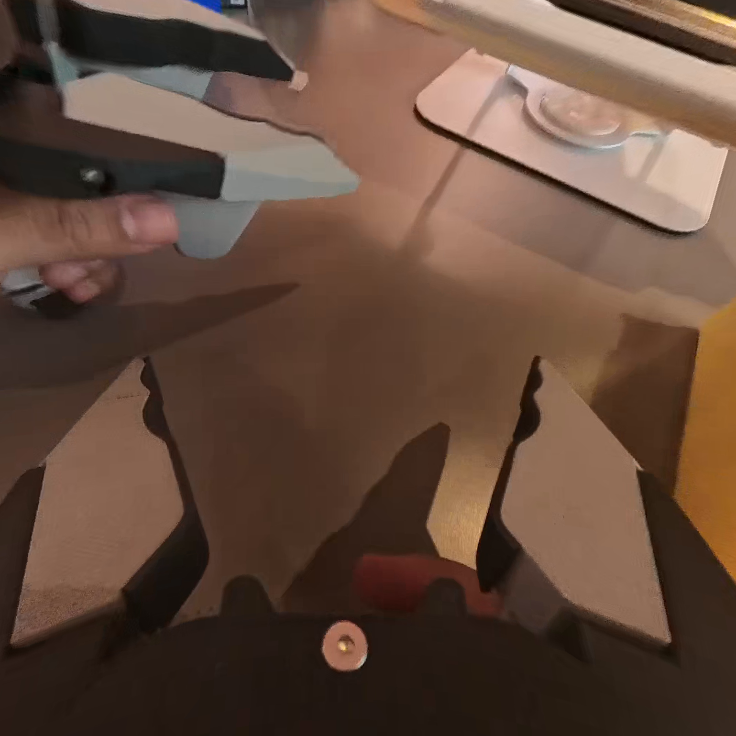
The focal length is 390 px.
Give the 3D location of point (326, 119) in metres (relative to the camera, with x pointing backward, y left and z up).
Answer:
(-0.293, 0.032, 0.184)

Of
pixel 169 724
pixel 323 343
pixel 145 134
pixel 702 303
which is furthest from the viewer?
pixel 702 303

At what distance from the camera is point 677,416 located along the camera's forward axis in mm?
205

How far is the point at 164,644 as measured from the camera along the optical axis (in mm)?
46

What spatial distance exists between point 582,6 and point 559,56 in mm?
21

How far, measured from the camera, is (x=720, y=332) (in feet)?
0.694

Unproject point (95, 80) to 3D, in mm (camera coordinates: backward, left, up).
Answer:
(-106, 77, 80)

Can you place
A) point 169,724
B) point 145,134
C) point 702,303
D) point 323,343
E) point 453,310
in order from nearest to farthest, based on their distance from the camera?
point 169,724, point 145,134, point 323,343, point 453,310, point 702,303

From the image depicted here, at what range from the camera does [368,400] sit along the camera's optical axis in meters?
0.185

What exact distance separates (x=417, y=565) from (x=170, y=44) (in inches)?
8.63

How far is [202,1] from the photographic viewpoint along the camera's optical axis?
0.277 m

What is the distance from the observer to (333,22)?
1.211 ft

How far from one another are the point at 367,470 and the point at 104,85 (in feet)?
0.515

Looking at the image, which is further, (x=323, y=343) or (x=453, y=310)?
(x=453, y=310)

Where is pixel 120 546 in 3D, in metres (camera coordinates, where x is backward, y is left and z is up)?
(-0.061, 0.042, -0.031)

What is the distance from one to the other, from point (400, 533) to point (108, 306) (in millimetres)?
178

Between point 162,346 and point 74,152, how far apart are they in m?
0.105

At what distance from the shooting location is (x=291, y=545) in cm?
14.8

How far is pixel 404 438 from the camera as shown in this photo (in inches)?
7.00

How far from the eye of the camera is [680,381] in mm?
217

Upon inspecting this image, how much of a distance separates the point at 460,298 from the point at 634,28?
0.459 feet
